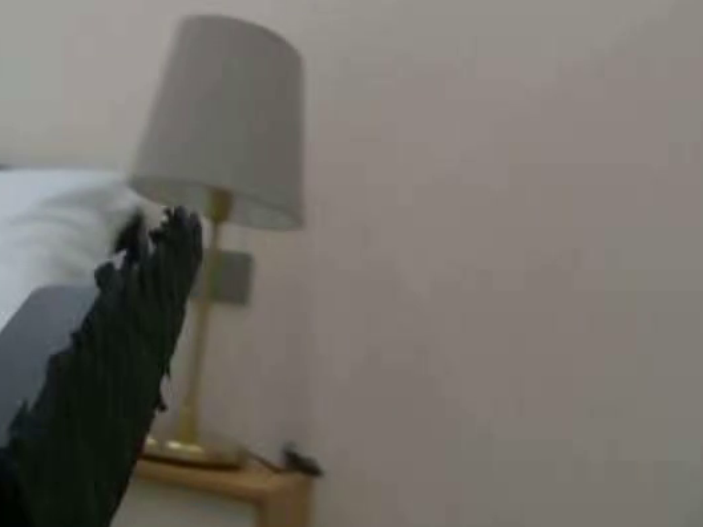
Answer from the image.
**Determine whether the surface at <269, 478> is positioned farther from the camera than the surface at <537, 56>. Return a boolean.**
false

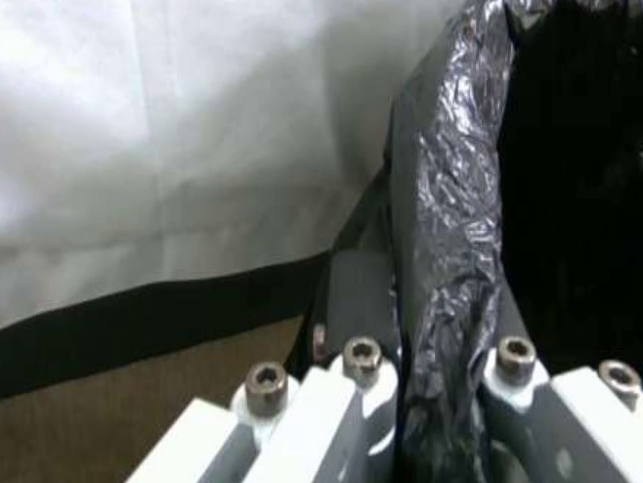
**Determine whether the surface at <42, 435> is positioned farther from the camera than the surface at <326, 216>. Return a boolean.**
true

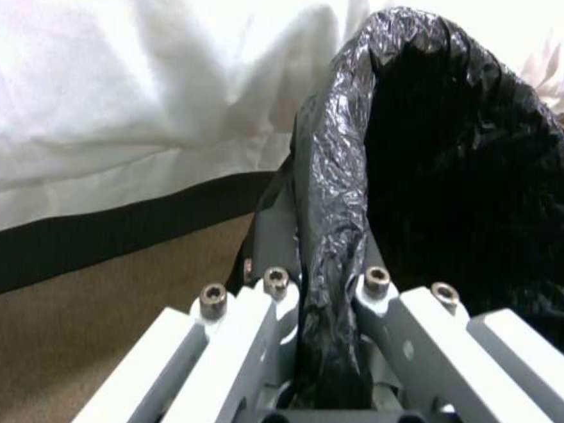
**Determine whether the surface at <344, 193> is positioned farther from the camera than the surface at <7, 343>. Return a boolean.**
false

